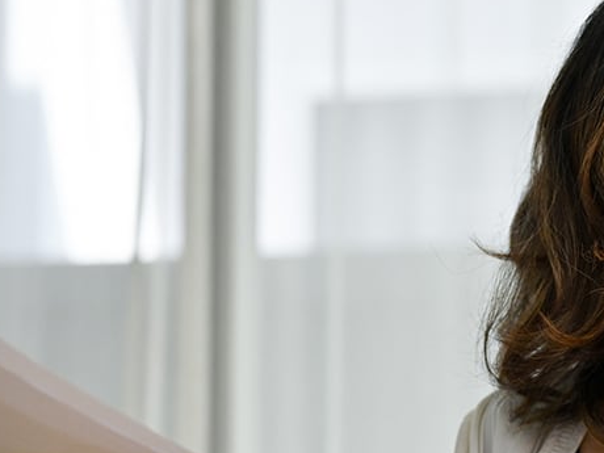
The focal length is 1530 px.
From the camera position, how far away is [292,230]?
2849 millimetres

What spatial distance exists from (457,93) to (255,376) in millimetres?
646

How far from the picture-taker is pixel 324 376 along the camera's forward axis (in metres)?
2.81

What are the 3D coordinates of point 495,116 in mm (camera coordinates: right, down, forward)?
(349, -199, 2747)

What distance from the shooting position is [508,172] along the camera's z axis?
107 inches

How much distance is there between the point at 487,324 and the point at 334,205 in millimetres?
1171

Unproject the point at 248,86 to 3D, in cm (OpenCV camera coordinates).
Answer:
(-10, -27, 293)

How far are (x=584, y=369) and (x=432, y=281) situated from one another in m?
1.21

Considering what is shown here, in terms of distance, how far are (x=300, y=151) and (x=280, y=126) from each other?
0.21ft

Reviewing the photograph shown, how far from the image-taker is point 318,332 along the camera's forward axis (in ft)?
9.26

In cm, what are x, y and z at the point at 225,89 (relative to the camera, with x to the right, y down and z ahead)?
(-15, -26, 296)

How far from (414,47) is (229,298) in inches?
23.1

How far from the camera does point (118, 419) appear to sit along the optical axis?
3.52 feet

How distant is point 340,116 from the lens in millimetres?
2840

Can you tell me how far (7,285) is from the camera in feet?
9.93

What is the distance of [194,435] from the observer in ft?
9.37

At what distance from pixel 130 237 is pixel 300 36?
50 cm

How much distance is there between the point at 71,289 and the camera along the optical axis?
2.99 meters
